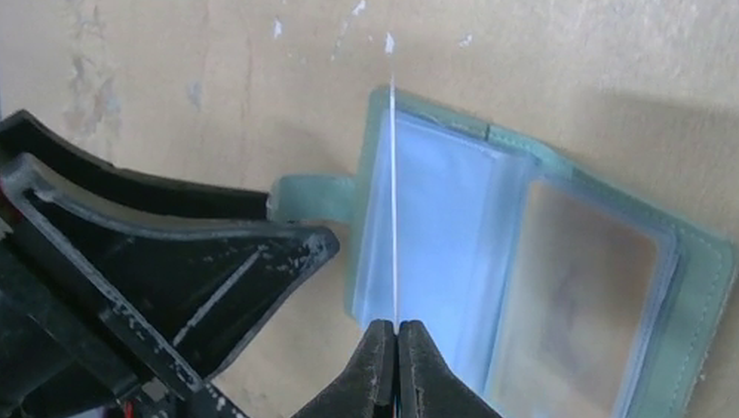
- Which of the point at 244,384 and the point at 187,301 is the camera farther from?
(1) the point at 244,384
(2) the point at 187,301
- (1) the point at 244,384
- Is the point at 515,9 nearer to the point the photo was taken from than the point at 42,128?
(1) No
(2) Yes
- (2) Yes
- What distance is the point at 92,140 from the camera at?
(1) 670 millimeters
(2) 341 millimeters
(3) 478 millimeters
- (3) 478 millimeters
- hey which is further back, the point at 349,415 or the point at 610,203
(1) the point at 610,203
(2) the point at 349,415
- (1) the point at 610,203
- Q: distance between the point at 610,203 and the point at 187,301?
(1) 107 millimeters
(2) 153 millimeters
(3) 218 millimeters
- (2) 153 millimeters
